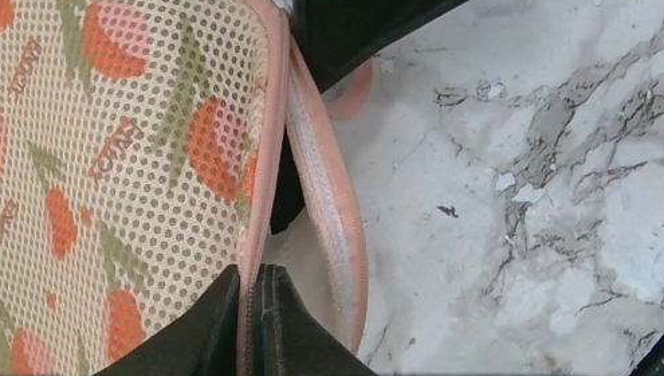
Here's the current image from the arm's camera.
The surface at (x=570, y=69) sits 251mm from the camera.
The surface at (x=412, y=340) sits 229mm from the camera.
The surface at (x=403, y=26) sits 175mm from the camera.
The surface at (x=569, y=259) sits 237mm from the camera.
